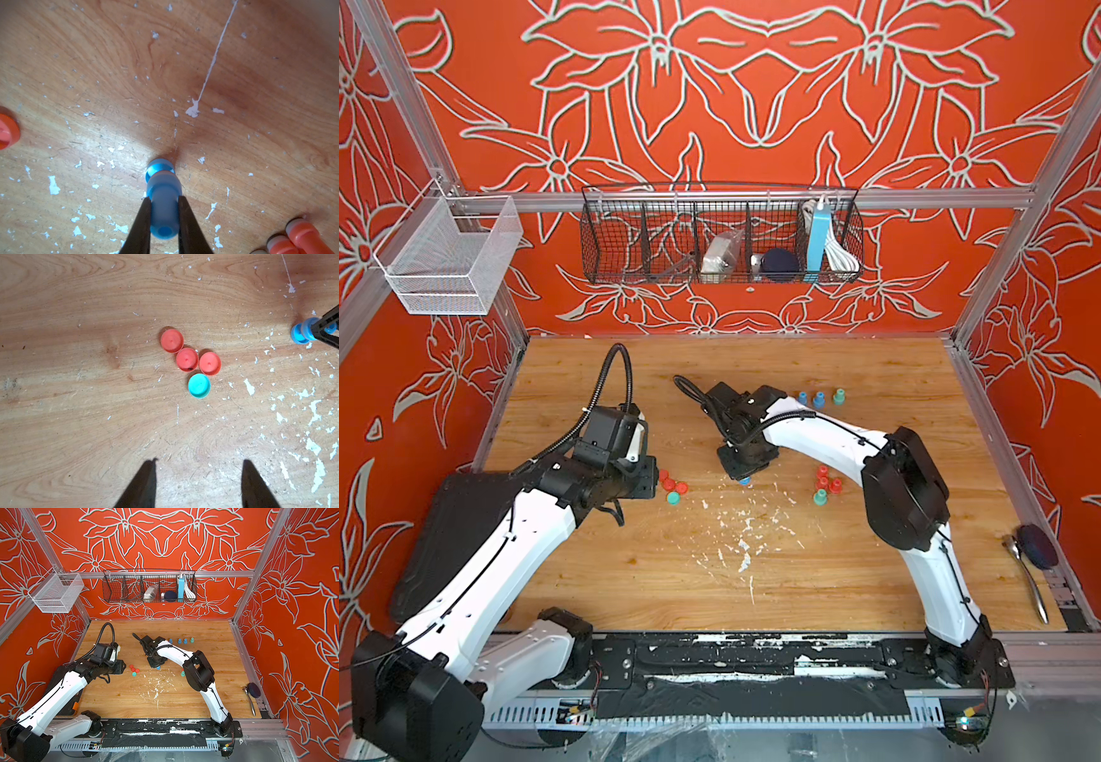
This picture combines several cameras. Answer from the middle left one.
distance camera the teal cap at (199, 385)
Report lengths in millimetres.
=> 246 mm.
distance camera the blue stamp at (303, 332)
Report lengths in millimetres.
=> 265 mm.
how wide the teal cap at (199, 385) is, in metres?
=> 0.03 m.
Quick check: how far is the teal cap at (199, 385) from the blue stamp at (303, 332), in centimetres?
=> 14 cm.
